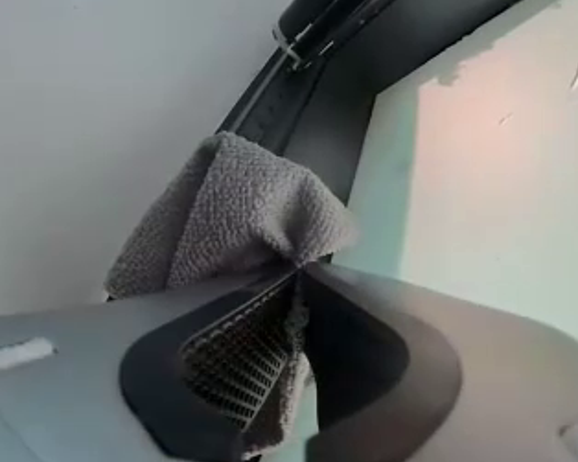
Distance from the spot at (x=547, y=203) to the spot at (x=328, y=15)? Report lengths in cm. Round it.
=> ~19 cm
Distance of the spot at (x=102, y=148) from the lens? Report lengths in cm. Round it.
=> That's 19 cm.
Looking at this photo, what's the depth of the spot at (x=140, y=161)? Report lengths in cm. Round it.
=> 21 cm from the camera.
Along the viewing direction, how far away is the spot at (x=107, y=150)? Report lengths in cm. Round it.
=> The depth is 20 cm.
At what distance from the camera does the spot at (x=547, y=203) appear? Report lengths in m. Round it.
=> Maybe 0.08 m.
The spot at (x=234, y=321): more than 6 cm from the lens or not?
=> yep
